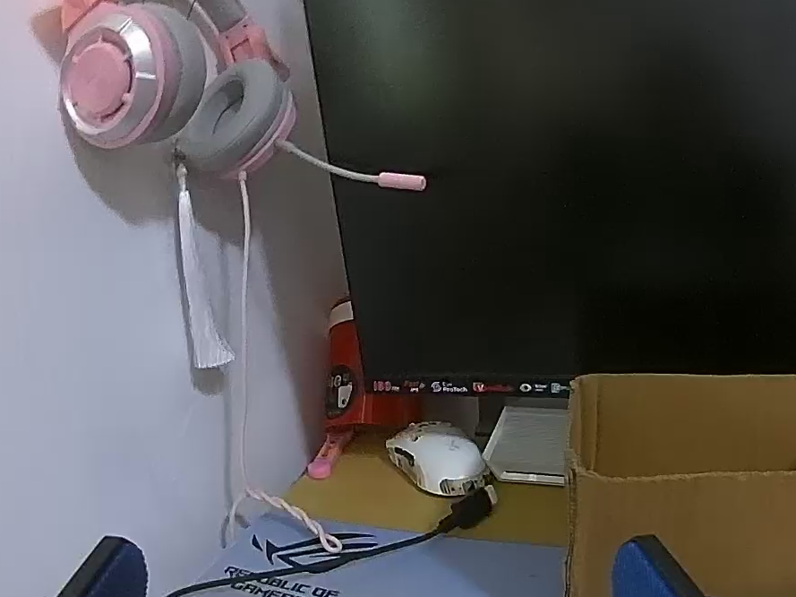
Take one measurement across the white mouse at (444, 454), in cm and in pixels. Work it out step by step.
Actual size ≈ 5.8 cm
Edges: (415, 484), (464, 435)
Apparent size = √((464 - 415)² + (484 - 435)²) = 69 px
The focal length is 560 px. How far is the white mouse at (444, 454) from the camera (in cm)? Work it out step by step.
Distance = focal length × actual size / apparent size = 560 × 5.8 / 69 = 47.1 cm
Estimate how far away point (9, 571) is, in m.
0.262
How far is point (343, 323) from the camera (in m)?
0.580
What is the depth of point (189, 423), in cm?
41.6
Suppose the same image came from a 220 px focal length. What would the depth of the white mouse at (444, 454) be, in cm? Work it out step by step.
Distance = focal length × actual size / apparent size = 220 × 5.8 / 69 = 18.5 cm
